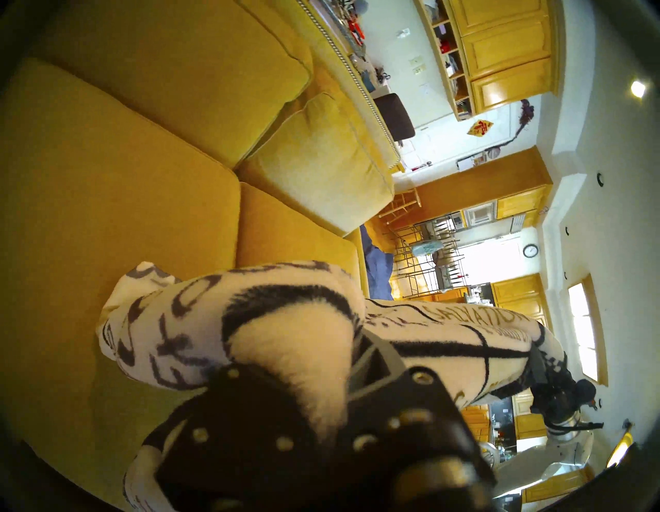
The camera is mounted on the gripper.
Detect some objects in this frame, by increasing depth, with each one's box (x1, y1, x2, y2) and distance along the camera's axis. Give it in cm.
yellow cushion: [33, 0, 312, 168], 43.8 cm
yellow cushion: [262, 0, 400, 168], 56.2 cm
yellow cushion: [236, 183, 360, 284], 64.4 cm
yellow cushion: [237, 67, 393, 236], 72.8 cm
wooden cabinet: [462, 15, 551, 80], 147.0 cm
dark brown chair: [374, 93, 415, 141], 159.7 cm
wooden cabinet: [472, 58, 552, 113], 181.3 cm
blue cloth: [360, 225, 394, 300], 313.1 cm
wooden cabinet: [497, 187, 545, 219], 329.2 cm
microwave: [463, 201, 497, 227], 364.3 cm
wooden chair: [378, 188, 422, 225], 368.5 cm
wooden cabinet: [514, 413, 547, 439], 401.7 cm
round wall clock: [523, 244, 539, 258], 437.2 cm
wooden cabinet: [491, 274, 552, 330], 474.3 cm

